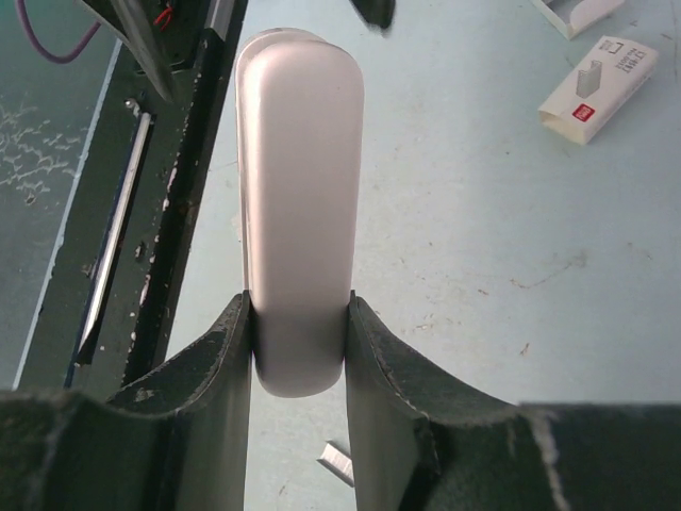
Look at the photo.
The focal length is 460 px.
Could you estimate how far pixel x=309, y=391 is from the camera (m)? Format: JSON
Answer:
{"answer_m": 0.140}
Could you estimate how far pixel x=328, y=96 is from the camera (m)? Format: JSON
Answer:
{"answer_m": 0.105}
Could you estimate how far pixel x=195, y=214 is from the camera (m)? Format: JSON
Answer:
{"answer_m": 0.371}
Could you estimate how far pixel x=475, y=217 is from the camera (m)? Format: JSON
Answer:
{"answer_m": 0.280}
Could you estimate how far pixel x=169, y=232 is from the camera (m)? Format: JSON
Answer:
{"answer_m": 0.375}
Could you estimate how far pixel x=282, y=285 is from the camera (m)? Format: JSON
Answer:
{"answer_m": 0.123}
